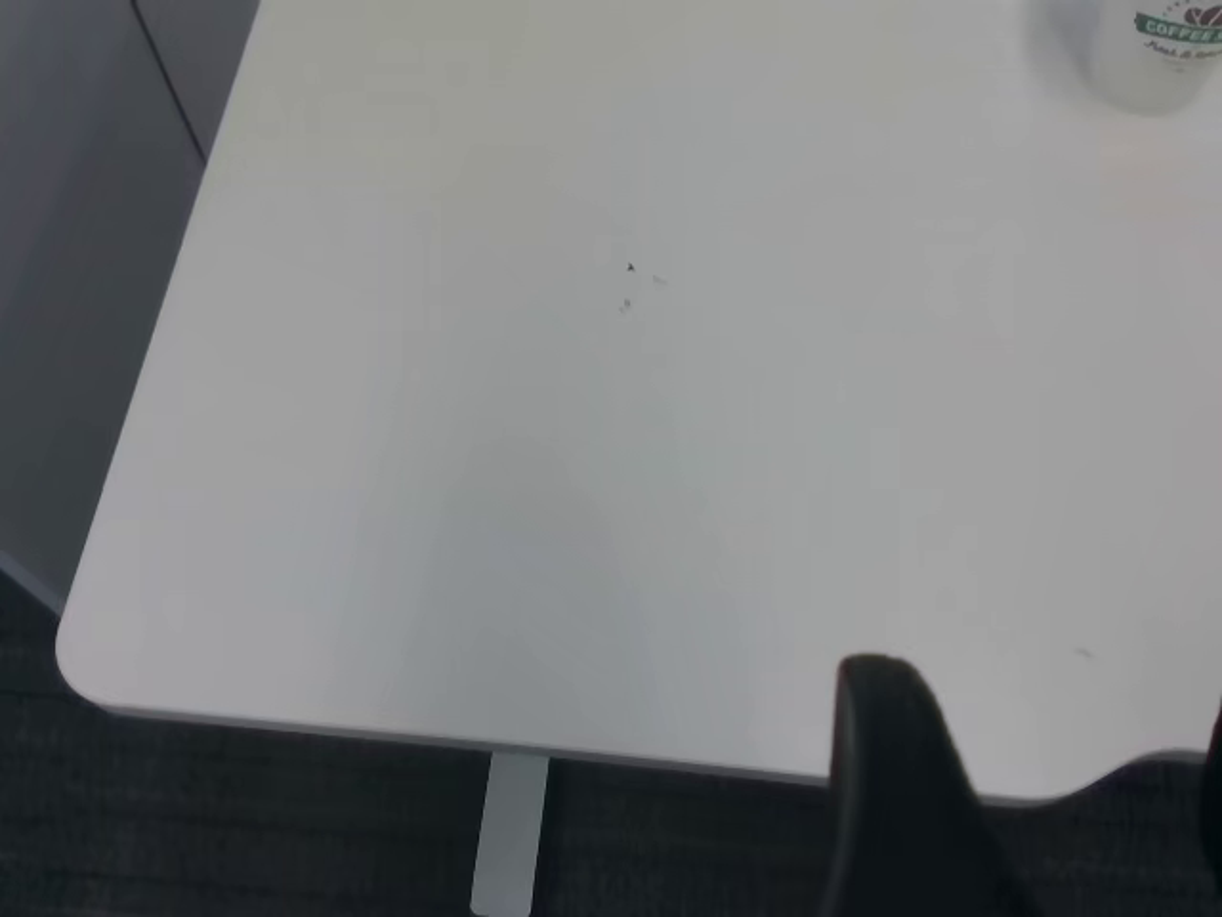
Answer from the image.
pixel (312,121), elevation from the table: 0.0 cm
